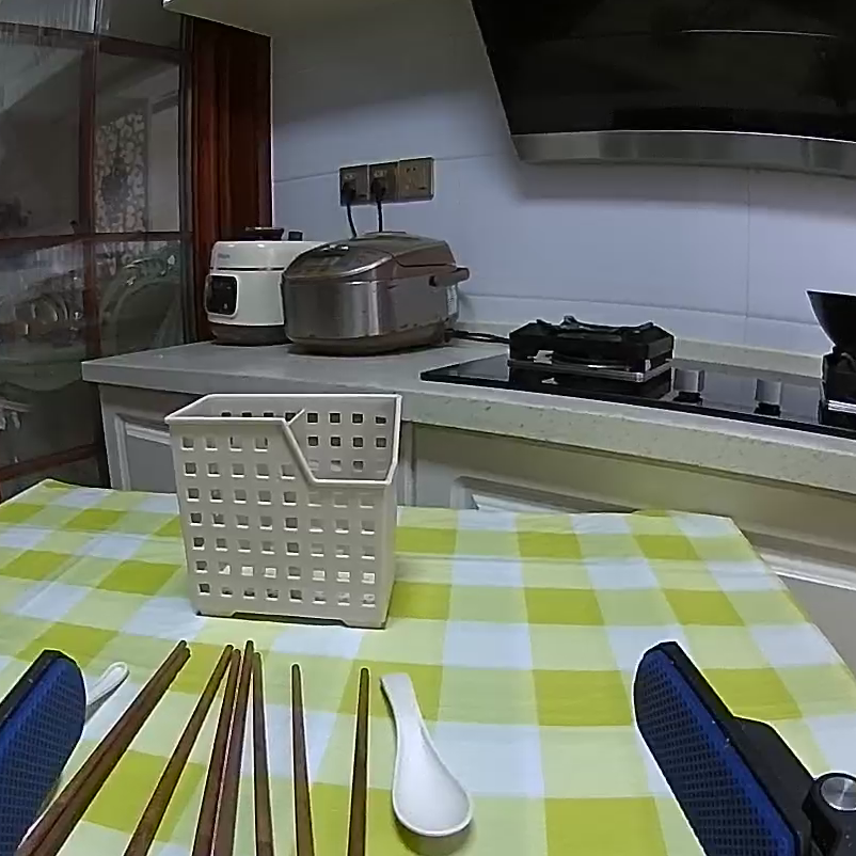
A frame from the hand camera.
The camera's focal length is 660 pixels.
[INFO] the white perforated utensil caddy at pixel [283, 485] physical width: 146 mm
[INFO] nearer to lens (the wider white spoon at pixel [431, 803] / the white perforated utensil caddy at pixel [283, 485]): the wider white spoon
